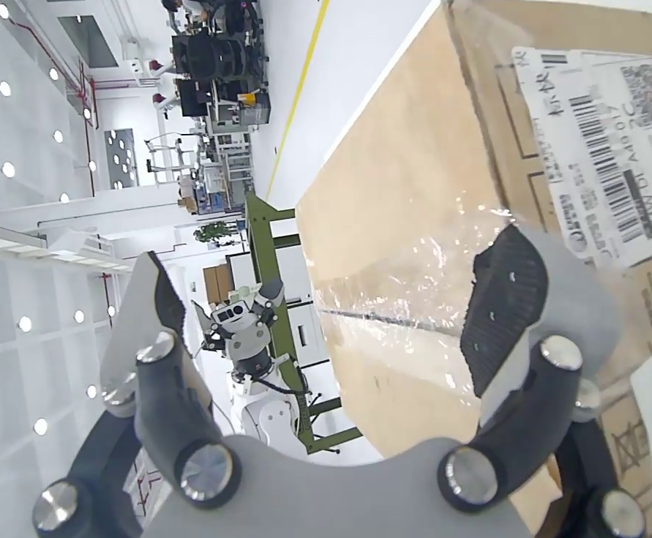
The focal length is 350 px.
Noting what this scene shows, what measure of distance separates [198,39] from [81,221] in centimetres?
325.3

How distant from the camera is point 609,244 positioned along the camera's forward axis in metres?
0.106

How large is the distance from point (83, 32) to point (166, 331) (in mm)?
7551

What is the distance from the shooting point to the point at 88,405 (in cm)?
565.3

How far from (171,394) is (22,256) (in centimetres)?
634.3

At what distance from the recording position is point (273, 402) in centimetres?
57.2

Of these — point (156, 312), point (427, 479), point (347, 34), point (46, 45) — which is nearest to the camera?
point (427, 479)

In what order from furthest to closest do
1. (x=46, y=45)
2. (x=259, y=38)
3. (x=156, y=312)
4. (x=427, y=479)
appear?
(x=46, y=45), (x=259, y=38), (x=156, y=312), (x=427, y=479)

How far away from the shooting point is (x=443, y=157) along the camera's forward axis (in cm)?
11.9

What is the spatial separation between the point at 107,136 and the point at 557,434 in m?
6.995

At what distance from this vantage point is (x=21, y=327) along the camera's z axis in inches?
184.15

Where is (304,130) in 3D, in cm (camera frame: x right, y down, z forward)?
(-19.1, -113.4, 276.5)

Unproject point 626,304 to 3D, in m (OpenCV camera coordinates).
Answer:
(0.100, 0.013, 0.106)

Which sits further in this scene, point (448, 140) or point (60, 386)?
point (60, 386)

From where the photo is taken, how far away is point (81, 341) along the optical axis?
18.845 feet

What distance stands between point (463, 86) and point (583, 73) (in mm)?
51

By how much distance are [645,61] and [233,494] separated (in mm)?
196

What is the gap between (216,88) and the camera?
3481mm

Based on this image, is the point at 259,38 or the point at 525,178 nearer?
the point at 525,178

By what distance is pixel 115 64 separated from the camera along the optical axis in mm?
5488

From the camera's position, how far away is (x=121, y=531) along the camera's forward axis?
0.067 meters

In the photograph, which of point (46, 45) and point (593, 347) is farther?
point (46, 45)

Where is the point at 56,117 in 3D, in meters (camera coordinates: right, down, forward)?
(-4.316, -2.396, 5.415)
